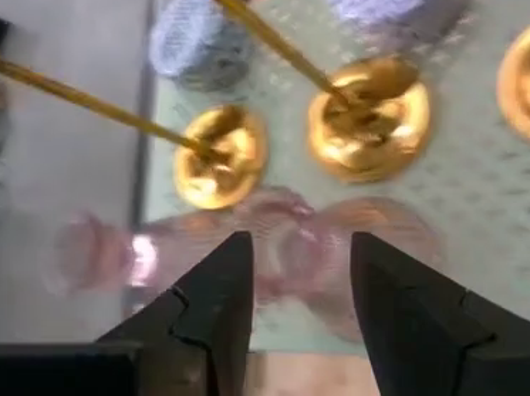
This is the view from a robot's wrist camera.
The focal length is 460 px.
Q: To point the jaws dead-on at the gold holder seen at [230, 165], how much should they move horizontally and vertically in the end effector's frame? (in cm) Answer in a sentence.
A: Move the gripper 2.8 centimeters left and 3.4 centimeters down.
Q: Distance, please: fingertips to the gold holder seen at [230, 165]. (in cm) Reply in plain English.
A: Distance from the fingertips to the gold holder seen at [230, 165]: 16.4 centimeters.
